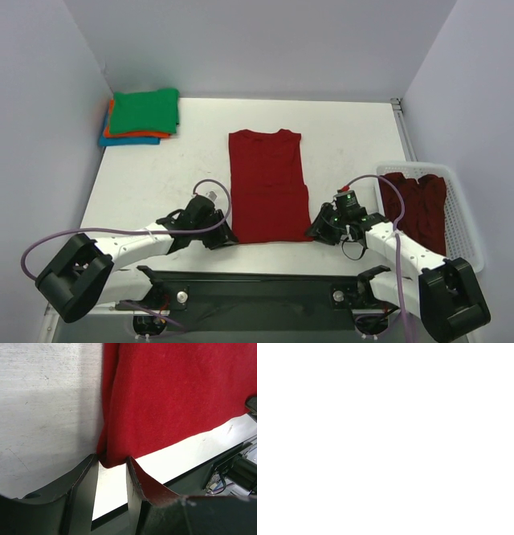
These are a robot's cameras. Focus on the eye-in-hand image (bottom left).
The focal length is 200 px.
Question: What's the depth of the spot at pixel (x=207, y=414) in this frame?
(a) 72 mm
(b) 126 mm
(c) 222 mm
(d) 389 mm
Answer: c

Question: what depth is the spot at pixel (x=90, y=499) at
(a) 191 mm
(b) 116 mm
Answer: b

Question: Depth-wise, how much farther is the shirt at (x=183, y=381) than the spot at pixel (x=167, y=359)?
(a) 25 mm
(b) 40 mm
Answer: a

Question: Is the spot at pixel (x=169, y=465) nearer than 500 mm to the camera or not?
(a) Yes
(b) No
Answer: a

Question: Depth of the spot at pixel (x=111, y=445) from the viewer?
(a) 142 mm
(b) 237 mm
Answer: a

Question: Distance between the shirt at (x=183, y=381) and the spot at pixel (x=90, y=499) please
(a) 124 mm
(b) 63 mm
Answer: a

